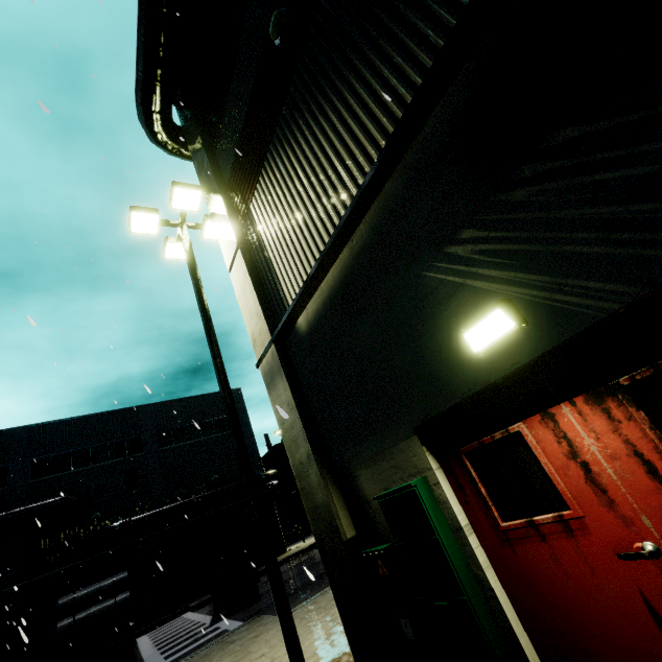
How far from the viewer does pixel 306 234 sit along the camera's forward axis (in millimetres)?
5371

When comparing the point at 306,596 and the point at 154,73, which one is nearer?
the point at 154,73

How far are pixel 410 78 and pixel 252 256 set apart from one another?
4.59 meters

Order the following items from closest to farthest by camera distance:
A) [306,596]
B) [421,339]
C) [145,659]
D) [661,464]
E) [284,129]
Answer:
[661,464] < [421,339] < [284,129] < [306,596] < [145,659]

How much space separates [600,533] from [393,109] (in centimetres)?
438

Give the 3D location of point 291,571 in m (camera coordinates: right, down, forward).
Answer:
(-2.12, 12.98, 18.13)

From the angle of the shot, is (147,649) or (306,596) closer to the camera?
(306,596)

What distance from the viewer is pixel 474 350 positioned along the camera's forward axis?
9.67 feet

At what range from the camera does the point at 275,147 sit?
19.7ft

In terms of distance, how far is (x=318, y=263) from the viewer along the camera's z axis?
4.68 m

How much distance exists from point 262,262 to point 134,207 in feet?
13.4

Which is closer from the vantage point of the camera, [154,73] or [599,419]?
[599,419]

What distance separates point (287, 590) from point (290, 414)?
1207cm

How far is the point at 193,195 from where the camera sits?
8404 millimetres

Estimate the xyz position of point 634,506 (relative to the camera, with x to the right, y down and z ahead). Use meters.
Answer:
(2.13, 1.23, 2.36)

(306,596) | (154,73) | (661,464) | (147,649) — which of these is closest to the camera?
(661,464)

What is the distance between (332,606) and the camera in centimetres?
795

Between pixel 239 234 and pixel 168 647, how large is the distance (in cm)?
1603

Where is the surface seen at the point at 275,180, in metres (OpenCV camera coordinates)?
(-1.02, -2.77, 6.10)

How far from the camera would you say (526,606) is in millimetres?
3034

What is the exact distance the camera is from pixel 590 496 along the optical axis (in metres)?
2.57

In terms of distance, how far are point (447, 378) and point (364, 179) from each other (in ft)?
7.82

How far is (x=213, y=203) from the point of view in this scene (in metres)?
8.42
